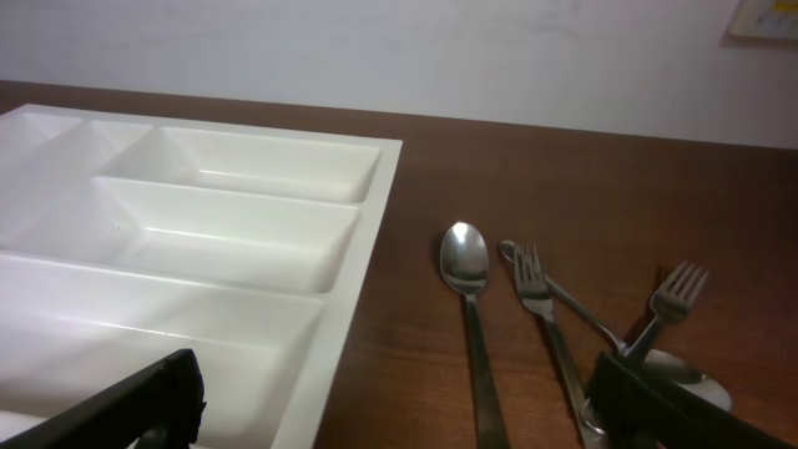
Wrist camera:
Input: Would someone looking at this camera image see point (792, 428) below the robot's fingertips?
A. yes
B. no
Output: A
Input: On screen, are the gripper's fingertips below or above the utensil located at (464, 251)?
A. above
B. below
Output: B
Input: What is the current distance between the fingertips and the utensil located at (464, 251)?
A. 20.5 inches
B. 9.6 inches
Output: B
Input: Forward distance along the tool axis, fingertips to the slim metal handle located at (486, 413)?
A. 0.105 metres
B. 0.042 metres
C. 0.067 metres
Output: A
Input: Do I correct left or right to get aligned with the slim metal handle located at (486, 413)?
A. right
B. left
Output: A
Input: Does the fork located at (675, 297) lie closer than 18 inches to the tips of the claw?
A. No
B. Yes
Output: B
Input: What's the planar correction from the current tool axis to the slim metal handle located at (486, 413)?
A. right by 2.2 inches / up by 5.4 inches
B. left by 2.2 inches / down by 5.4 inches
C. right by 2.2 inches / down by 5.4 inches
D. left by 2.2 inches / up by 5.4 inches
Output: C
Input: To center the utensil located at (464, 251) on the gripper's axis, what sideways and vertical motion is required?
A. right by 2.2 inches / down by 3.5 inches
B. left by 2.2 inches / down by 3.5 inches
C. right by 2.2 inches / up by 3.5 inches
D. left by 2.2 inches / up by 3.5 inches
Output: A
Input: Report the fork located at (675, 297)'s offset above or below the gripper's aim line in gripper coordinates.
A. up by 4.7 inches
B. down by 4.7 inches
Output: B
